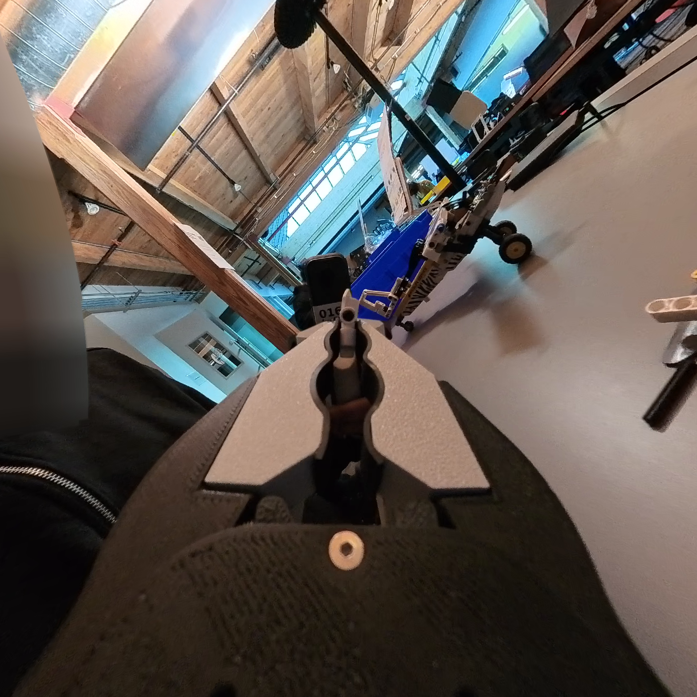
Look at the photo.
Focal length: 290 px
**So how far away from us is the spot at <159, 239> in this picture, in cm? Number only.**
192.8

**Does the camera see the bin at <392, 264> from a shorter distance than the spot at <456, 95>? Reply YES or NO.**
YES.

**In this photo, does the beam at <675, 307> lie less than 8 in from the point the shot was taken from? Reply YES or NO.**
YES.

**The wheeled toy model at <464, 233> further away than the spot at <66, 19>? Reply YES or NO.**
NO.

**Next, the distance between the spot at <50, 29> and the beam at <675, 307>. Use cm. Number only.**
253.5

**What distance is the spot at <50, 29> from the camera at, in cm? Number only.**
140.8

